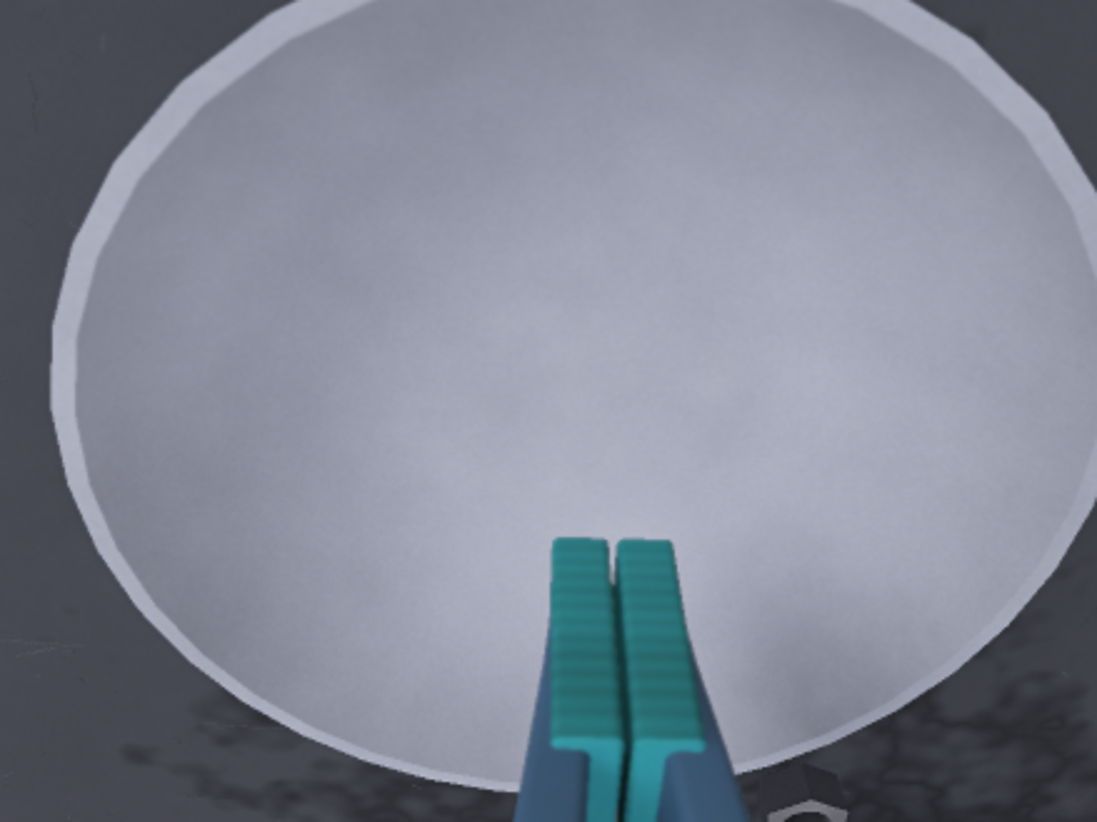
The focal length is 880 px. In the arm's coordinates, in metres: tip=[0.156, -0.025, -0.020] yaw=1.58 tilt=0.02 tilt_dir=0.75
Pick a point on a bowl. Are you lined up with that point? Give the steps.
Bowl: at (588, 341)
Where the gripper would land: (593, 423)
Gap right in the picture ≈ -0.002 m
Gap up in the picture ≈ 0.018 m
Picture right, in the arm's axes = (cos(yaw), sin(yaw)) = (cos(1.58), sin(1.58)) = (-0.009, 1.000)
Picture up, in the arm's axes = (-sin(yaw), cos(yaw)) = (-1.000, -0.009)
Move = gap right × picture right + gap up × picture up = -0.002 × (-0.009, 1.000) + 0.018 × (-1.000, -0.009) = (-0.018, -0.002) m
Goal = tip + move = (0.156, -0.025) + (-0.018, -0.002) = (0.138, -0.027) m
Distance to move = √((-0.018)² + (-0.002)²) = 0.018 m
Lined up (within 0.02 m)? 0.018 < 0.02, so yes
